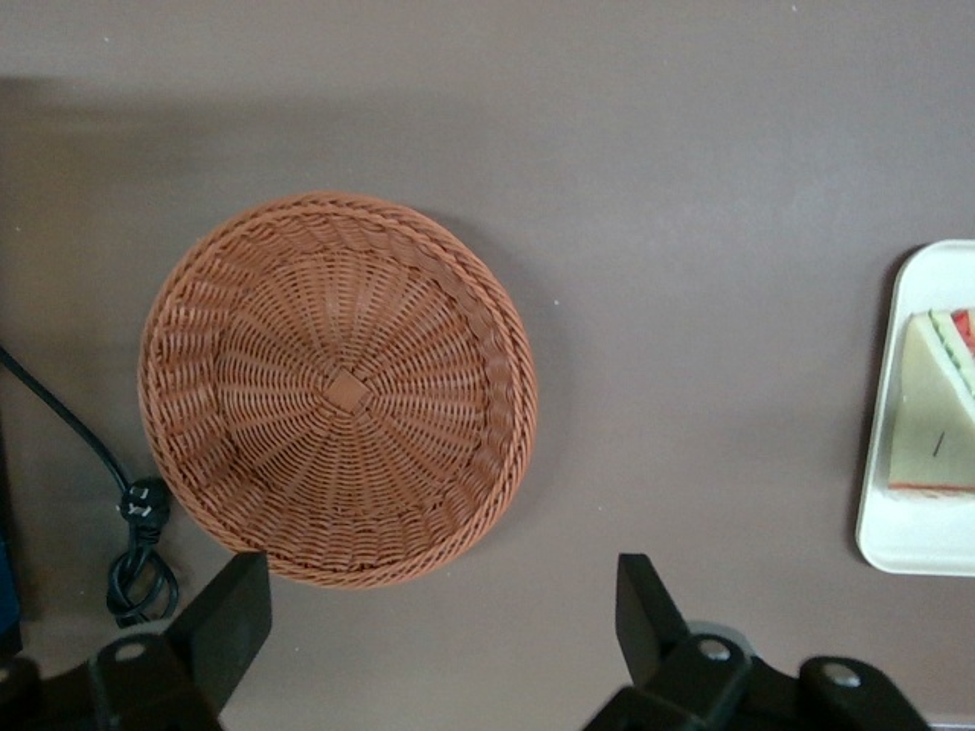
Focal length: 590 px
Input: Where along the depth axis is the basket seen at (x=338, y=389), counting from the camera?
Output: ~46.4 cm
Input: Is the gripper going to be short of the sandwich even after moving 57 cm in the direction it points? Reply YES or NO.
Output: NO
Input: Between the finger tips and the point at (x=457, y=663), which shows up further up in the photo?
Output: the finger tips
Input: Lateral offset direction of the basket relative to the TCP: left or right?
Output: left
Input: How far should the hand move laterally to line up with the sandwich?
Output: 33.2 cm to the right
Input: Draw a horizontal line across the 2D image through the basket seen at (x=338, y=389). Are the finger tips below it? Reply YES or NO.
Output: YES
